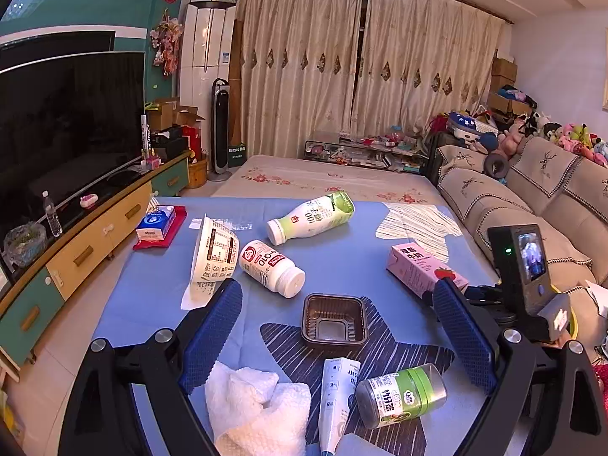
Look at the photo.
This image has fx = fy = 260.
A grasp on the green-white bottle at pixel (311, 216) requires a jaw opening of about 2.2 in.
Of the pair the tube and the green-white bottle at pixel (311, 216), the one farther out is the green-white bottle.
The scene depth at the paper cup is 10.9 in.
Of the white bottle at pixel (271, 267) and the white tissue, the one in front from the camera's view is the white tissue.
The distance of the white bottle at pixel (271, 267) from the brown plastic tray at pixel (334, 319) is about 3.9 in.
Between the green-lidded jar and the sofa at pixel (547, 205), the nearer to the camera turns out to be the green-lidded jar.
